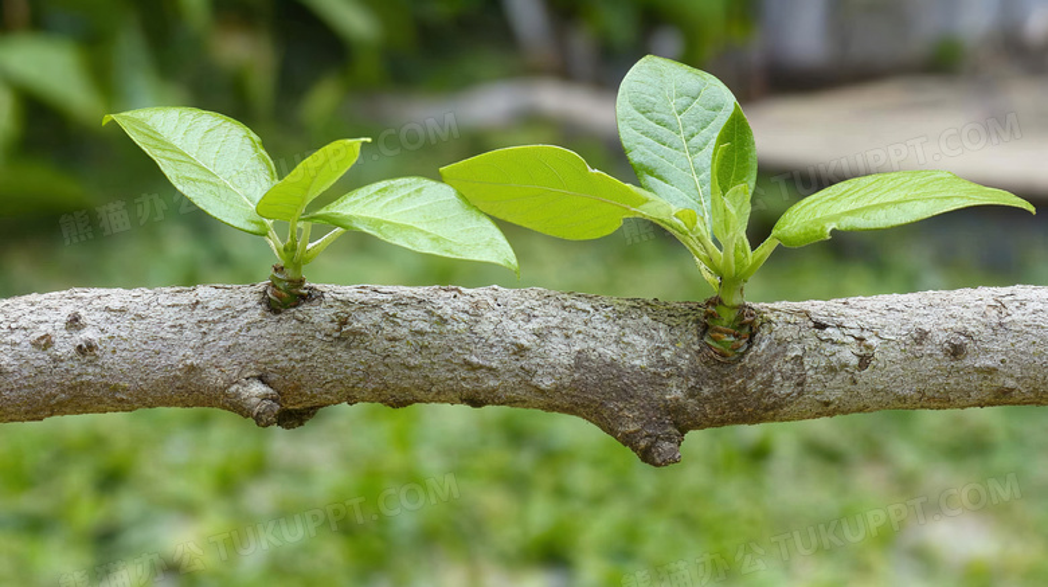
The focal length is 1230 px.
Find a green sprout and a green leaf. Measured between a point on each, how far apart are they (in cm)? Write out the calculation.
Green sprout: at (695, 188), depth ~ 26.4 cm
Green leaf: at (884, 203), depth ~ 23.4 cm
Gap in the image plane ~ 3.2 cm
Depth gap = 26.4 - 23.4 = 3.0 cm
Straight-line distance = sqrt(gap in the image plane**2 + depth gap**2) = sqrt(3.2**2 + 3.0**2) = 4.4 cm
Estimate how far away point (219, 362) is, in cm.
24.7
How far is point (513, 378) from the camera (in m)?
0.248
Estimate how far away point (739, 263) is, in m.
0.248
